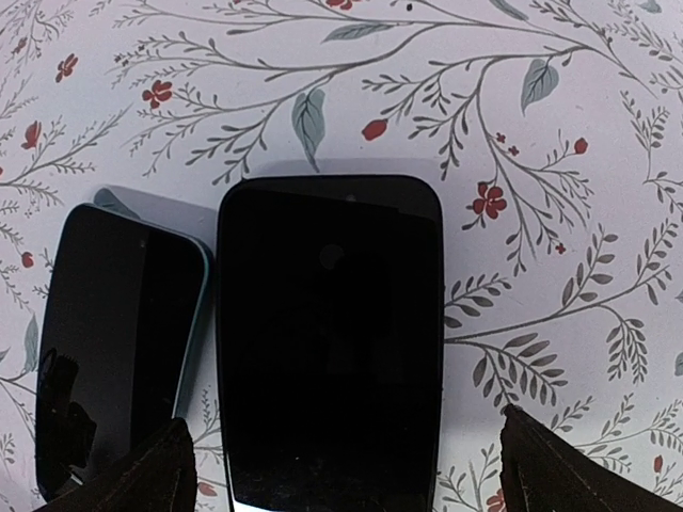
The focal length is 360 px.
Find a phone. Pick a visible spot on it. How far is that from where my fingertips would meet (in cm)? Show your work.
Where the fingertips would meet: at (347, 439), depth ≈ 9.3 cm
Phone: at (331, 309), depth ≈ 10.9 cm
Ahead = object depth - fingertip depth = 10.9 - 9.3 = 1.6 cm
Right of the fingertips ≈ -0.5 cm
Down from the fingertips ≈ -3.5 cm
Distance = √(ahead² + right² + down²) = √(1.6² + (-0.5)² + (-3.5)²) = 3.9 cm
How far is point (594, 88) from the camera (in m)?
0.124
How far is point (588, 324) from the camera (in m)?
0.113
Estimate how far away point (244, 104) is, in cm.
12.7
